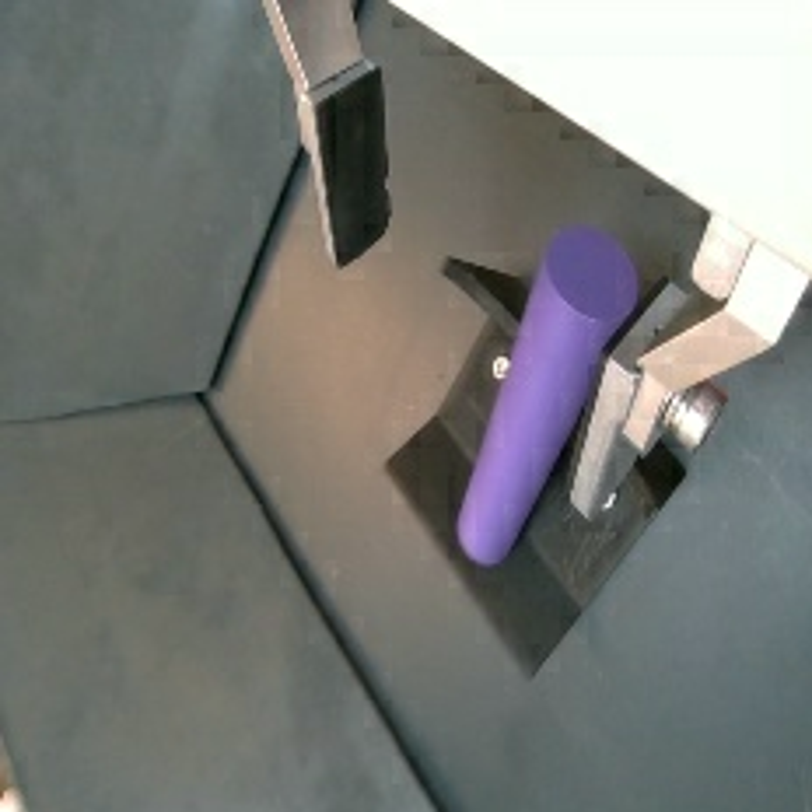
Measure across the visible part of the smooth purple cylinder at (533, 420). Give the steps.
Actual size ~ 14.9 cm
Edge pixels: (477, 562), (607, 237)
Size in pixels = sqrt((607 - 477)**2 + (562 - 237)**2) = 350 px
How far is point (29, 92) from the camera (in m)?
0.346
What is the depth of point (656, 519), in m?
0.277
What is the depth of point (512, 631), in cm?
28.7
